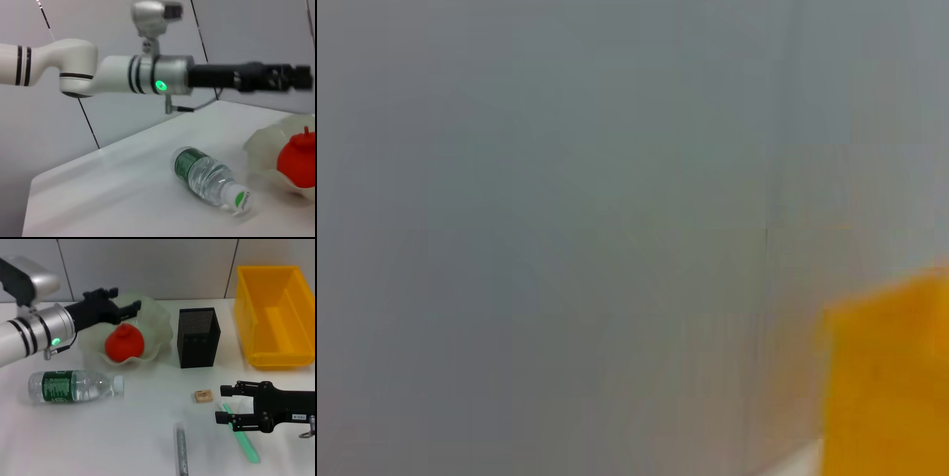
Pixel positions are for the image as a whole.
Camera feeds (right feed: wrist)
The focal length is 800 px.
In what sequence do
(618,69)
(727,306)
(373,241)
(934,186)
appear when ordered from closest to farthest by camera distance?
(373,241), (618,69), (727,306), (934,186)

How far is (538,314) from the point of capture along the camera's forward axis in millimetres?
347

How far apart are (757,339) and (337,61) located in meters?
0.309

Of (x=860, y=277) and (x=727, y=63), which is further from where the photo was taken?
(x=860, y=277)

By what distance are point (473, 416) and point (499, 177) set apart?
10.1 centimetres

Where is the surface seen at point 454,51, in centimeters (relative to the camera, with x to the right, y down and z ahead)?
(-6.4, -6.6, 28.3)

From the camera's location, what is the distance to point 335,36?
25.0cm

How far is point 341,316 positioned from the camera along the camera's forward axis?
0.909 ft

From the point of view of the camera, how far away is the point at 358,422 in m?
0.294

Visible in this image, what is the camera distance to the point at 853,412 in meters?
0.459

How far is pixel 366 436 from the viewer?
29.9 cm

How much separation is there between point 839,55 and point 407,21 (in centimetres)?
28.7

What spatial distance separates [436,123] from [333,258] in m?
0.059

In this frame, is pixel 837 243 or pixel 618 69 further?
pixel 837 243

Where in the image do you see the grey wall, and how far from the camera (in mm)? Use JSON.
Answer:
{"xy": [503, 180], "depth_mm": 314}

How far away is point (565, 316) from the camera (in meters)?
0.360

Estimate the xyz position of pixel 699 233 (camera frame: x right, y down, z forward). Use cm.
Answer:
(3.4, -0.2, 41.7)

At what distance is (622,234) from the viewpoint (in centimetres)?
37.4
